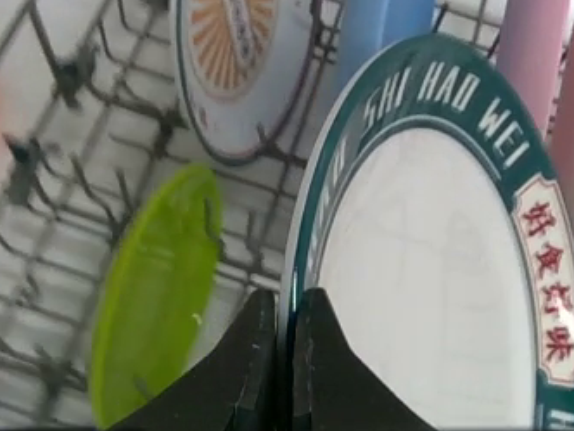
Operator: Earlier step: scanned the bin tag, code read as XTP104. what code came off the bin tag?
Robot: XTP104
Operator: Which one is closer to the lens, point (x=310, y=101) or the teal-rimmed plate at (x=443, y=270), in this image?
Robot: the teal-rimmed plate at (x=443, y=270)
Operator: Can you estimate how far point (x=95, y=80) is from point (x=97, y=225)? No need to be exact.
Robot: about 118 mm
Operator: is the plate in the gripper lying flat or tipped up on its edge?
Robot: It's tipped up on its edge, with its face turned to the right.
Operator: What is the depth value of point (x=104, y=409)? No need to be exact.
Robot: about 322 mm
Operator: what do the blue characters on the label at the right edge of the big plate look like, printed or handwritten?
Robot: The characters on that label are red, not blue, and they look printed.
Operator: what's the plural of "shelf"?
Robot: Shelves
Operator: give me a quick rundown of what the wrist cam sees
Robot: A dark gripper is at the rim of a white plate with a wide green border and lettering, over a wire rack. Behind it are a lime green dish and another plate with an orange sunburst design. Blue and pink items stand at the top right.
